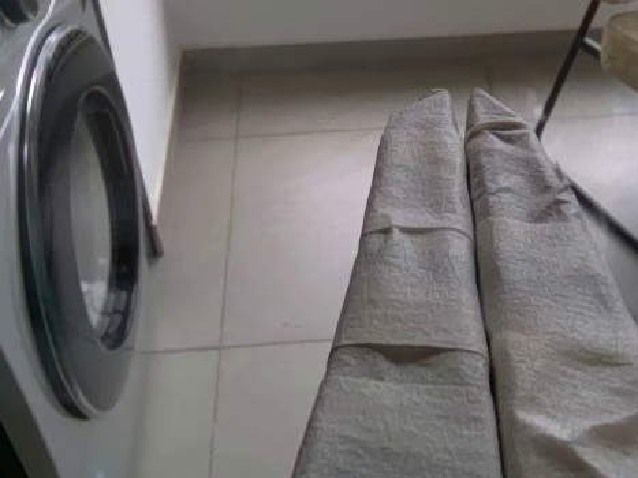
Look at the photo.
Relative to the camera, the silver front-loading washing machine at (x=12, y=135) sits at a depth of 0.89 meters.
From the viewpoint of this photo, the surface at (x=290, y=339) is 1.54 meters away.
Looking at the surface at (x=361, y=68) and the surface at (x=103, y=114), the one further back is the surface at (x=361, y=68).
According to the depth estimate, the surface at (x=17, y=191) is 0.89 meters from the camera.
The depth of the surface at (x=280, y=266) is 1.67 meters.
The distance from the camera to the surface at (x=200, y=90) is 2.08 meters.
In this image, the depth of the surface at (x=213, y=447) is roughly 1.41 meters.
